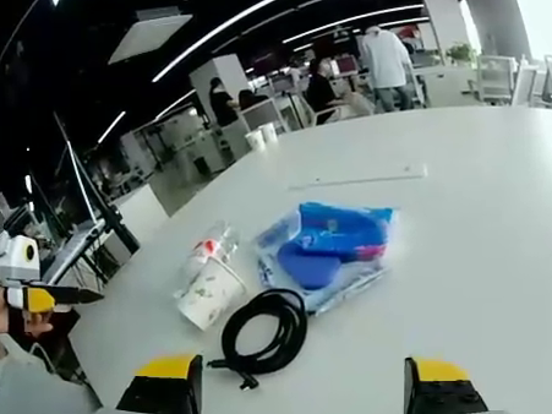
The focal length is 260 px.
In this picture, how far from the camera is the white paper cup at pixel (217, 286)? 30.8 centimetres
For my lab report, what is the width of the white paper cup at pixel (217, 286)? 5.5 centimetres
